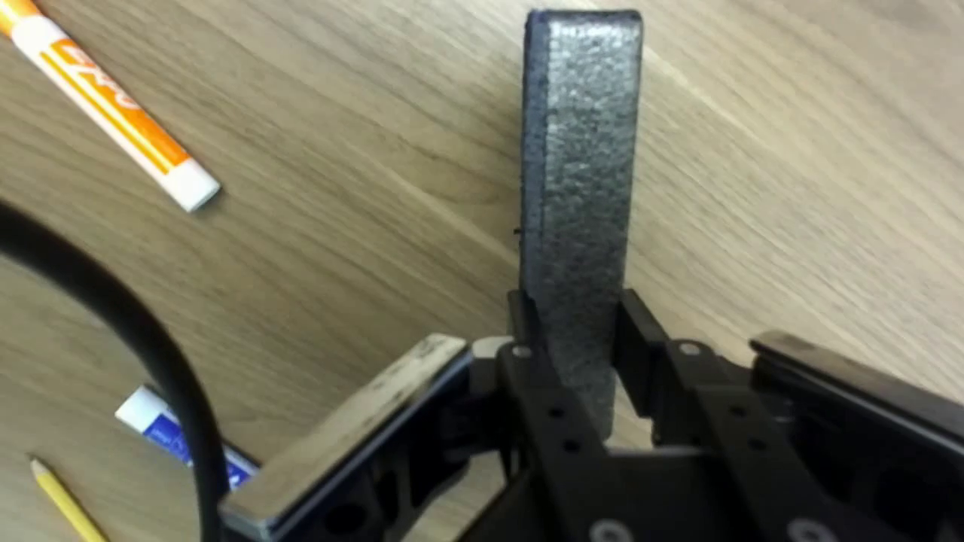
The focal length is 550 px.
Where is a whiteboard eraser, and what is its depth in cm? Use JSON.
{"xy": [584, 150], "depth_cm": 14.9}
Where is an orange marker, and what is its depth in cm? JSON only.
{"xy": [120, 113], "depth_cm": 23.0}
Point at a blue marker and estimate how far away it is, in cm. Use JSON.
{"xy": [167, 436], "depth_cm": 28.4}
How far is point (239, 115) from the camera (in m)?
0.24
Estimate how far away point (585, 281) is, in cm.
16.0
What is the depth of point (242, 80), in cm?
23.8
